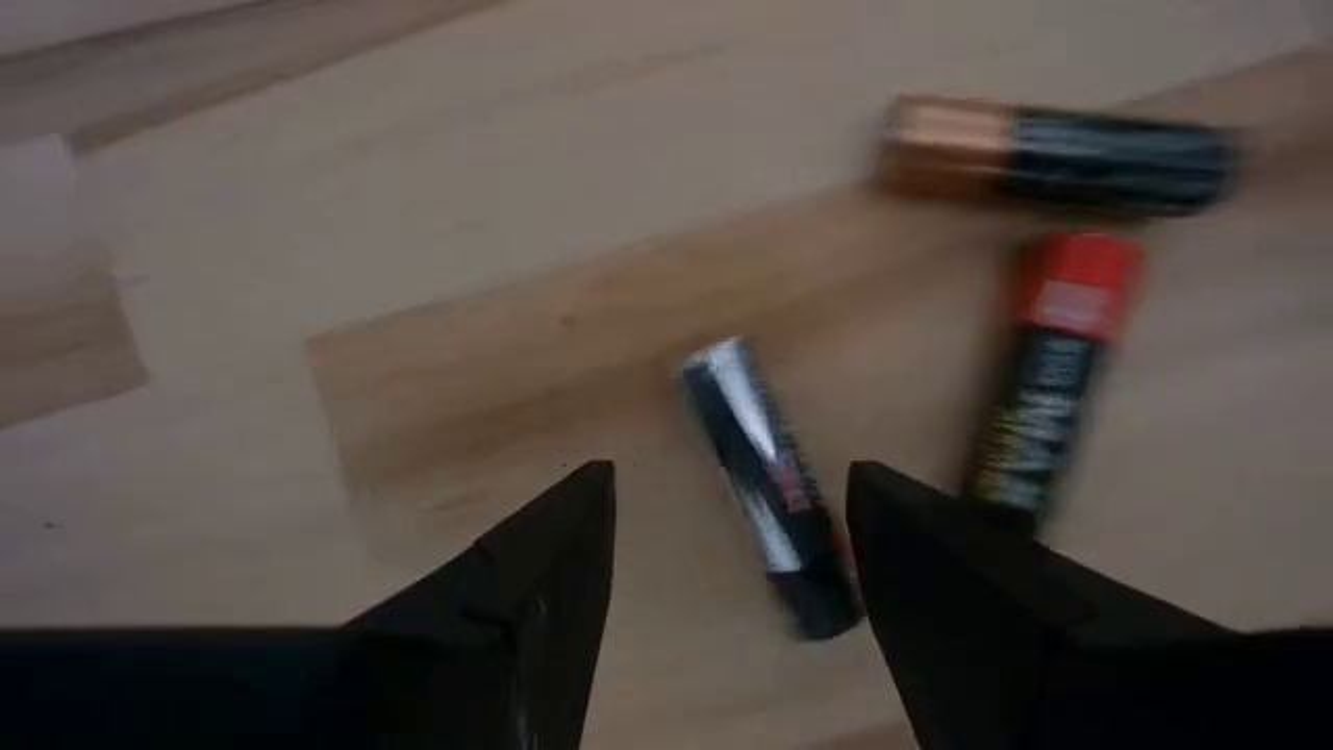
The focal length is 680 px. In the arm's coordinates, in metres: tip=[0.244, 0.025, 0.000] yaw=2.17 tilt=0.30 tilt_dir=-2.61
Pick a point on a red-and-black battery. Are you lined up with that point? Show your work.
Red-and-black battery: at (1052, 371)
Going straight down, the gripper lands at: (731, 494)
Gap right in the image: about 0.049 m
Gap up in the image: about 0.020 m
Image right, in the arm's axes = (cos(yaw), sin(yaw)) = (cos(2.17), sin(2.17)) = (-0.564, 0.826)
Image up, in the arm's axes = (-sin(yaw), cos(yaw)) = (-0.826, -0.564)
Move = gap right * image right + gap up * image up = 0.049 * (-0.564, 0.826) + 0.020 * (-0.826, -0.564) = (-0.044, 0.029) m
Goal = tip + move = (0.244, 0.025) + (-0.044, 0.029) = (0.200, 0.054) m
Distance to move = sqrt((-0.044)^2 + 0.029^2) = 0.053 m
Lined up (within 0.02 m)? 0.053 >= 0.02, so no
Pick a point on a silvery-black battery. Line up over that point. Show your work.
Silvery-black battery: at (769, 484)
Going straight down, the gripper lands at: (731, 494)
Gap right in the image: about 0.006 m
Gap up in the image: about 0.002 m
Image right, in the arm's axes = (cos(yaw), sin(yaw)) = (cos(2.17), sin(2.17)) = (-0.564, 0.826)
Image up, in the arm's axes = (-sin(yaw), cos(yaw)) = (-0.826, -0.564)
Move = gap right * image right + gap up * image up = 0.006 * (-0.564, 0.826) + 0.002 * (-0.826, -0.564) = (-0.005, 0.004) m
Goal = tip + move = (0.244, 0.025) + (-0.005, 0.004) = (0.239, 0.029) m
Distance to move = sqrt((-0.005)^2 + 0.004^2) = 0.006 m
Already lined up (within 0.02 m)? 0.006 < 0.02, so yes
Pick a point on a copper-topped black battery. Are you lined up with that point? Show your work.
Copper-topped black battery: at (1052, 155)
Going straight down, the gripper lands at: (731, 494)
Gap right in the image: about 0.046 m
Gap up in the image: about 0.053 m
Image right, in the arm's axes = (cos(yaw), sin(yaw)) = (cos(2.17), sin(2.17)) = (-0.564, 0.826)
Image up, in the arm's axes = (-sin(yaw), cos(yaw)) = (-0.826, -0.564)
Move = gap right * image right + gap up * image up = 0.046 * (-0.564, 0.826) + 0.053 * (-0.826, -0.564) = (-0.070, 0.008) m
Goal = tip + move = (0.244, 0.025) + (-0.070, 0.008) = (0.174, 0.033) m
Distance to move = sqrt((-0.070)^2 + 0.008^2) = 0.070 m
Lined up (within 0.02 m)? 0.070 >= 0.02, so no
